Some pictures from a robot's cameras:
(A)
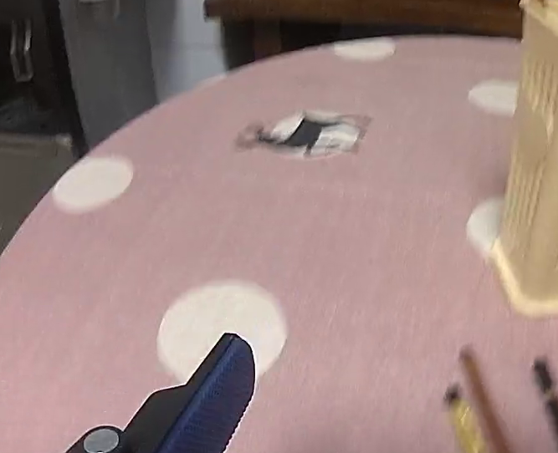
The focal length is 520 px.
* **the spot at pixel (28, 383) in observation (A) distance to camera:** 256 mm
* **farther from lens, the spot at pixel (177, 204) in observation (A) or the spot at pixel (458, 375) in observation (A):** the spot at pixel (177, 204) in observation (A)
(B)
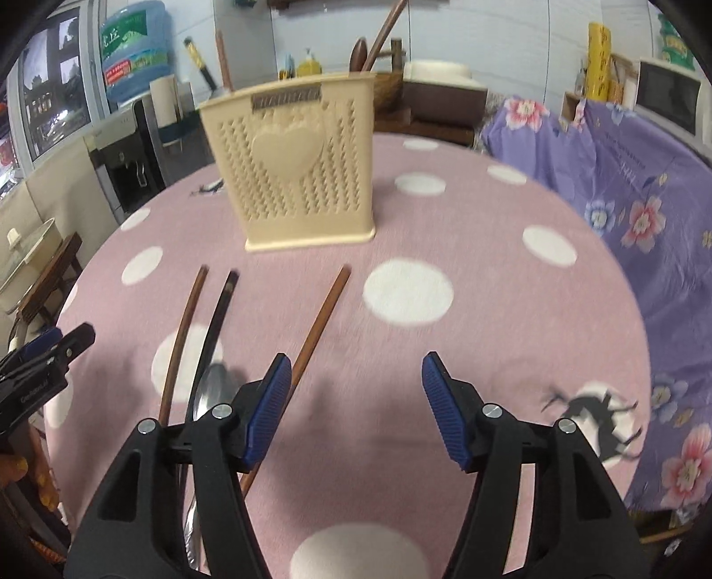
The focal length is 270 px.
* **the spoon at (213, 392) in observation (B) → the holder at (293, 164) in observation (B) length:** 177 mm
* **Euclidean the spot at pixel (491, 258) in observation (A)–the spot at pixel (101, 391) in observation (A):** 234 mm
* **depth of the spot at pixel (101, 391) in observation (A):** 249 mm
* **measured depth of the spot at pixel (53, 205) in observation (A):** 381 mm
